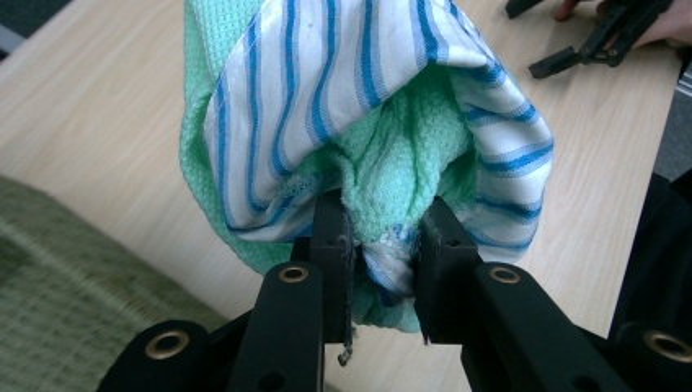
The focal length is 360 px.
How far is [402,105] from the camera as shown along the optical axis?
0.093 m

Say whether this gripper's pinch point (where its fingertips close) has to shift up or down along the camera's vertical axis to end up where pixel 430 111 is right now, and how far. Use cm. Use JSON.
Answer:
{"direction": "up", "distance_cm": 2.9}

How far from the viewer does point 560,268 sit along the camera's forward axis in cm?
30.2

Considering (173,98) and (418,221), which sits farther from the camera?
(173,98)

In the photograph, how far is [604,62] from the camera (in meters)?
0.320

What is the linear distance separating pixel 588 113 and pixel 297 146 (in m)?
0.381

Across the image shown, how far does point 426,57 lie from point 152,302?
0.196 meters

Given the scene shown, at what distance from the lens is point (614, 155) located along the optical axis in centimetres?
34.0

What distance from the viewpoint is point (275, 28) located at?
0.282 ft

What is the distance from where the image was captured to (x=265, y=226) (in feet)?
0.350

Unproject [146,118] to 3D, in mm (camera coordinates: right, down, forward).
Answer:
(-188, -73, 331)

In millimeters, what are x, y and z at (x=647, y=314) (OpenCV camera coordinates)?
(301, 118, 352)

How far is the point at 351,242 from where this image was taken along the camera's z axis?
0.287 feet

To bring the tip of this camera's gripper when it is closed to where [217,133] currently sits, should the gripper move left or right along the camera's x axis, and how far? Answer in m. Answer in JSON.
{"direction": "left", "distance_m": 0.043}

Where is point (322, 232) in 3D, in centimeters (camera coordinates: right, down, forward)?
(-0.6, 0.8, 8.2)

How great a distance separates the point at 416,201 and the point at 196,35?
0.080 meters

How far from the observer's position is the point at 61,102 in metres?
0.333

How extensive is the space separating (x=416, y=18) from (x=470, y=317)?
2.52 inches

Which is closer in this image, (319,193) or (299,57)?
(299,57)

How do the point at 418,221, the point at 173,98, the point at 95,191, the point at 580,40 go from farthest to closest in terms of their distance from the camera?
the point at 580,40, the point at 173,98, the point at 95,191, the point at 418,221

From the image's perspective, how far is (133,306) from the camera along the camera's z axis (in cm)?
16.9

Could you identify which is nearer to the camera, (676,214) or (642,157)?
(642,157)

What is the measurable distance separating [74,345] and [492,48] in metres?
0.464

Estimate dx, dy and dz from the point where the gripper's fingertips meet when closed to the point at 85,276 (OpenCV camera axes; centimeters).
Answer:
(-13.4, 3.1, 5.5)

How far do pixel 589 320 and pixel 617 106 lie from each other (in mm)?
220

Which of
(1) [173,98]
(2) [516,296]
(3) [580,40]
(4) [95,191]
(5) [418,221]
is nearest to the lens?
(2) [516,296]

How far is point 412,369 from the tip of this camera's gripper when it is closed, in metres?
0.206
